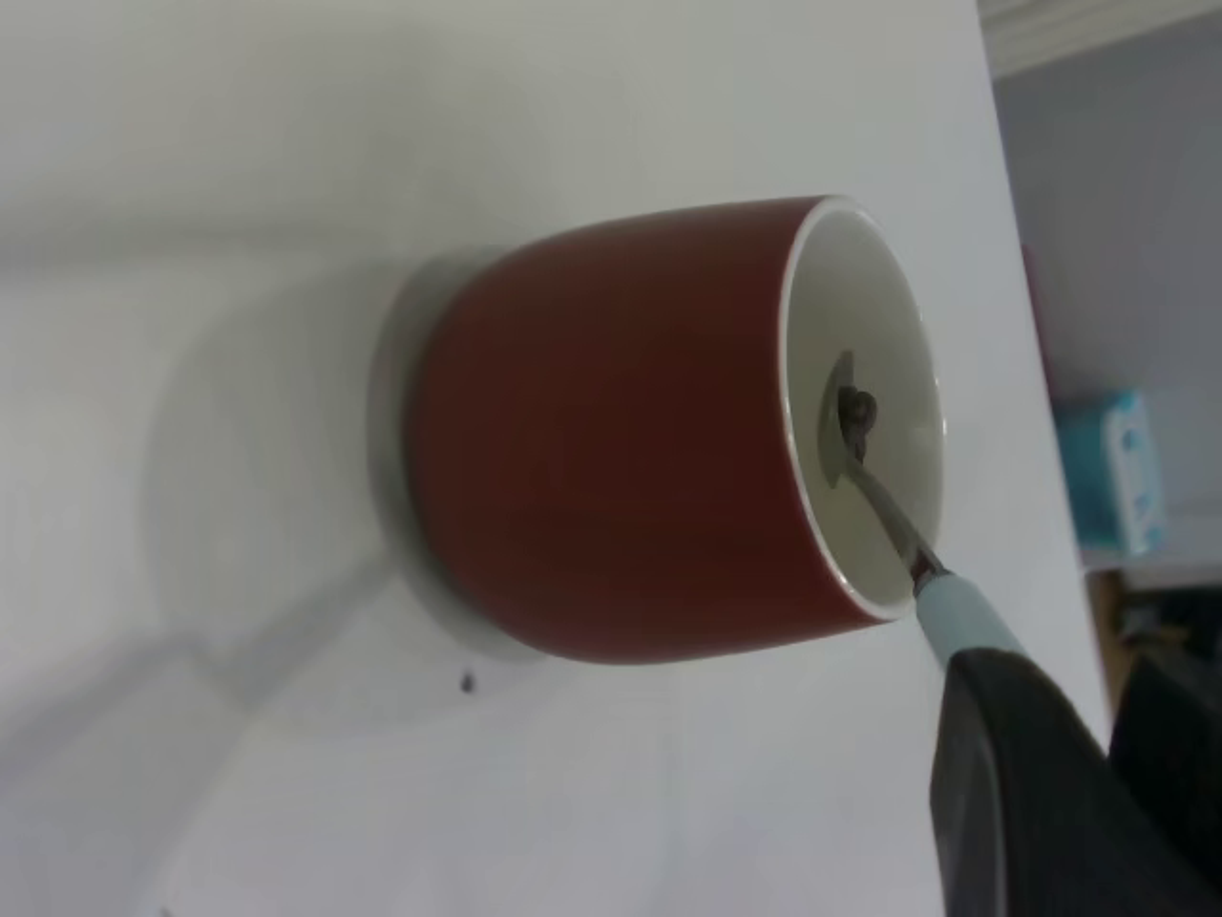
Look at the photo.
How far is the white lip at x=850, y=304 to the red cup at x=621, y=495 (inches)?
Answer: 2.9 inches
